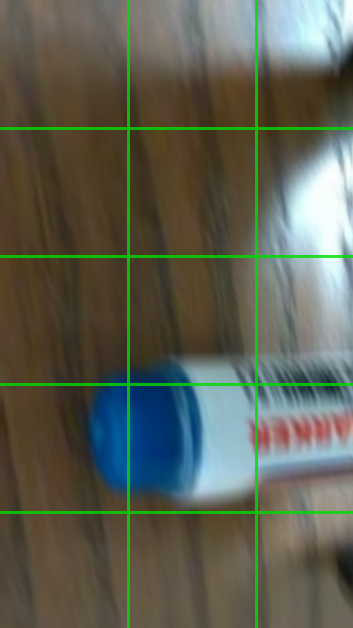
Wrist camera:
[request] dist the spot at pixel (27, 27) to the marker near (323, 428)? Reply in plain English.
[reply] Roughly 5.8 cm.
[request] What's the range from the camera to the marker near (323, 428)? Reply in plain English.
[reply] About 7.6 cm.
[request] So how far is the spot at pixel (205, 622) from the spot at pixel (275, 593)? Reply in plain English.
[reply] About 1.1 cm apart.
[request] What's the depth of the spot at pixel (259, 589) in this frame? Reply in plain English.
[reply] It's roughly 9.2 cm from the lens.
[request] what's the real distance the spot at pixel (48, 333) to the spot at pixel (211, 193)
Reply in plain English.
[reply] Close to 2.8 cm.
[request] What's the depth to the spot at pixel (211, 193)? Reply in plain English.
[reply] It's 8.8 cm away.
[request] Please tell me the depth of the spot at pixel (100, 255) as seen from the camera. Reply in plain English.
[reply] Close to 8.2 cm.
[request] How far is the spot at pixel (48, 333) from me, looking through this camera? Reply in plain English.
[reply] I'd estimate 7.9 cm.
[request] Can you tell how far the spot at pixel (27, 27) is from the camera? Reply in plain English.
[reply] 7.8 cm, roughly.
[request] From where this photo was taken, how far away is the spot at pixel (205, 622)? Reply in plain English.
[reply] The camera is 8.9 cm from the spot at pixel (205, 622).
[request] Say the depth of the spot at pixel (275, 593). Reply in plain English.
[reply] Estimated at 9.3 cm.
